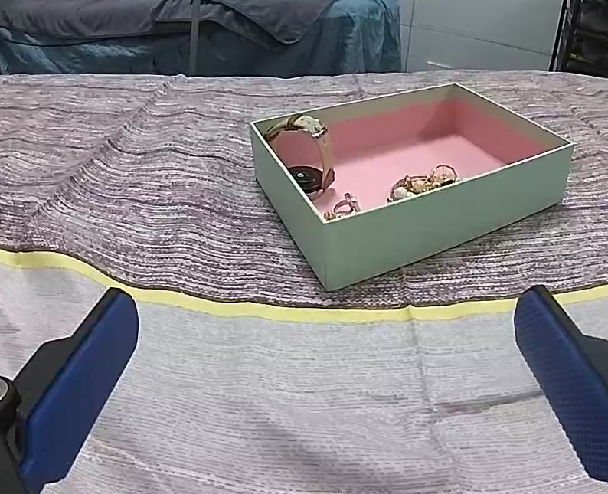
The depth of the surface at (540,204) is 0.309 m.
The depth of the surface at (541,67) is 1.284 m.
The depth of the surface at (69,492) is 0.151 m.
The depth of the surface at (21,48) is 1.219 m.
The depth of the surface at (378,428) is 0.190 m.
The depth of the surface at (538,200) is 0.306 m.
